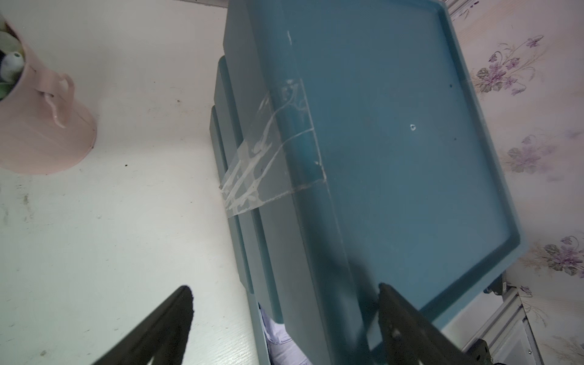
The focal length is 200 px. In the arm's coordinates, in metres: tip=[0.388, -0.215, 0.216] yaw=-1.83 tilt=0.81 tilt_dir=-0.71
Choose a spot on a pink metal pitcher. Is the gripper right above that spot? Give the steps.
Pink metal pitcher: at (47, 126)
Spot straight below the gripper: (225, 255)
Error right in the picture ≈ -0.164 m
Error up in the picture ≈ 0.112 m
Picture right, in the arm's axes = (cos(yaw), sin(yaw)) = (cos(-1.83), sin(-1.83)) = (-0.256, -0.967)
Picture up, in the arm's axes = (-sin(yaw), cos(yaw)) = (0.967, -0.256)
Move = error right × picture right + error up × picture up = -0.164 × (-0.256, -0.967) + 0.112 × (0.967, -0.256) = (0.150, 0.130) m
Target = tip + move = (0.388, -0.215) + (0.150, 0.130) = (0.538, -0.085) m
Distance to move = √(0.150² + 0.130²) = 0.198 m
Lined up (within 0.02 m)? 0.198 ≥ 0.02, so no
